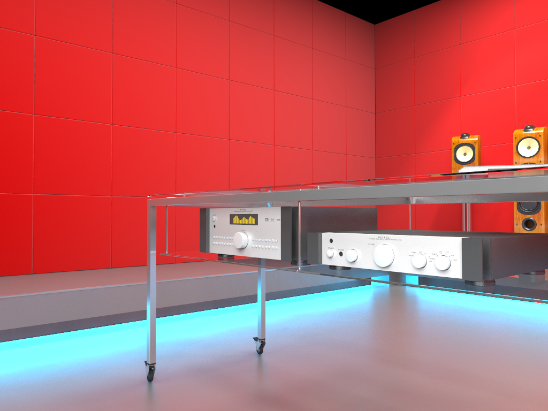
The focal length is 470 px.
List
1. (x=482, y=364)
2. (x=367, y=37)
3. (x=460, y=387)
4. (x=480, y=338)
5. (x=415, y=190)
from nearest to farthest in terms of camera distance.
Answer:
(x=415, y=190) → (x=460, y=387) → (x=482, y=364) → (x=480, y=338) → (x=367, y=37)

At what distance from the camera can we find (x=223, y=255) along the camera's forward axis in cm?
153

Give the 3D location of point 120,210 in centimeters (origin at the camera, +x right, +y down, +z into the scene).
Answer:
(-108, 3, 334)

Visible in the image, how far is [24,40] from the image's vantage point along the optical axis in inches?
116

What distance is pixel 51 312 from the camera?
2.27 meters

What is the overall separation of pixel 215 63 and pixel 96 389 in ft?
9.39

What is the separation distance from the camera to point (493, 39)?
4308 mm

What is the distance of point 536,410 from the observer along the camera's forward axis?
4.90 feet

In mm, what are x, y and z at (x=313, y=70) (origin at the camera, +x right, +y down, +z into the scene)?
(385, -1323, 4648)

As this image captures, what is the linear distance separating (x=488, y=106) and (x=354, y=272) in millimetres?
3821

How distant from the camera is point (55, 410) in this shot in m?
1.50

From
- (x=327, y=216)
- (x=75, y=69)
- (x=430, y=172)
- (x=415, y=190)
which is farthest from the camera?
(x=430, y=172)

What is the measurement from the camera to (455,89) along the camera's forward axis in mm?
4583

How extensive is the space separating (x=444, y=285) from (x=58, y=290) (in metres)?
1.97

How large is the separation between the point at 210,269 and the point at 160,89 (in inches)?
56.0

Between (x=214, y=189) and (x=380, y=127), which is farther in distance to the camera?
(x=380, y=127)

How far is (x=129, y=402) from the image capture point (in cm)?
156

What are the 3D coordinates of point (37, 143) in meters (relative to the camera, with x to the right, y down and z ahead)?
(-1.49, -0.39, 2.99)

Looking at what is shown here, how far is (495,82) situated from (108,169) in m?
3.42

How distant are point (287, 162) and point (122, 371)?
111 inches

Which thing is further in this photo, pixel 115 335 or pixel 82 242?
pixel 82 242

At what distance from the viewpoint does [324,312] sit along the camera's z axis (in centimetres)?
300

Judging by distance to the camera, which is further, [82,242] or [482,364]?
[82,242]
